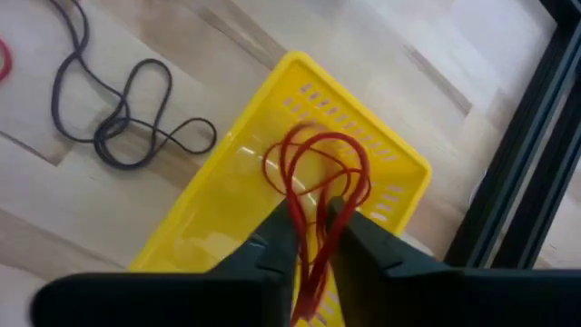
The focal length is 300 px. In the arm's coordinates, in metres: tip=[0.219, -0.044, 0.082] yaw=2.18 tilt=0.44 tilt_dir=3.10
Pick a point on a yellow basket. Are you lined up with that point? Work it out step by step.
Yellow basket: at (229, 199)
Spot straight below the gripper: (267, 187)
Offset right in the picture: about -0.025 m
Offset up in the picture: about -0.007 m
Picture right, in the arm's axes = (cos(yaw), sin(yaw)) = (cos(2.18), sin(2.18)) = (-0.572, 0.820)
Picture up, in the arm's axes = (-sin(yaw), cos(yaw)) = (-0.820, -0.572)
Move = offset right * picture right + offset up * picture up = -0.025 * (-0.572, 0.820) + (-0.007) * (-0.820, -0.572) = (0.020, -0.016) m
Target = tip + move = (0.219, -0.044) + (0.020, -0.016) = (0.239, -0.060) m
Length of the move = sqrt(0.020^2 + (-0.016)^2) = 0.026 m
Lined up (within 0.02 m)? 0.026 >= 0.02, so no
